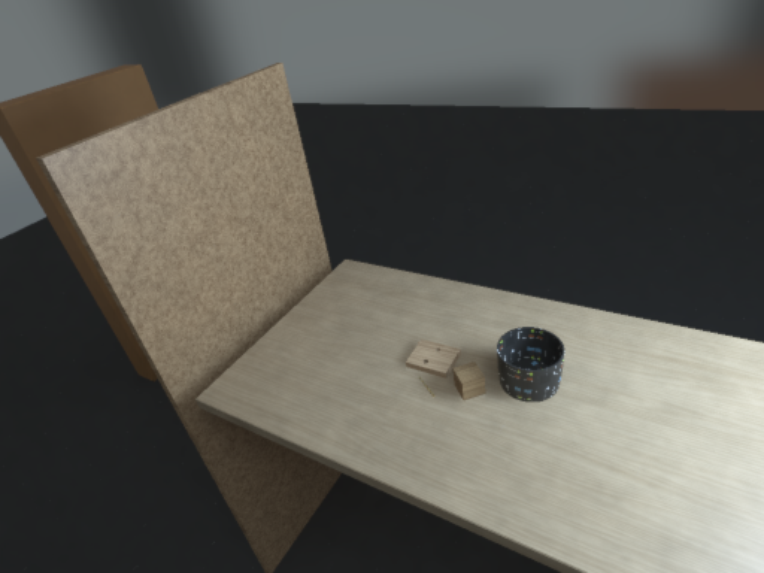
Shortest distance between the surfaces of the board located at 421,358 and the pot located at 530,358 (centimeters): 9.7
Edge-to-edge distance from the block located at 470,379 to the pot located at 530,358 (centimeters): 3.3
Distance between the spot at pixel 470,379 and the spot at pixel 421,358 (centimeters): 14.4
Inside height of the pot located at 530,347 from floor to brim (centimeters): 8.5
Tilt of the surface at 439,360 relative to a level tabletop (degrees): 0
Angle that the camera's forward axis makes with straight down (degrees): 56
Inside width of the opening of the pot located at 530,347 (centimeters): 11.9
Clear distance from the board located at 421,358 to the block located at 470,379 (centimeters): 2.4
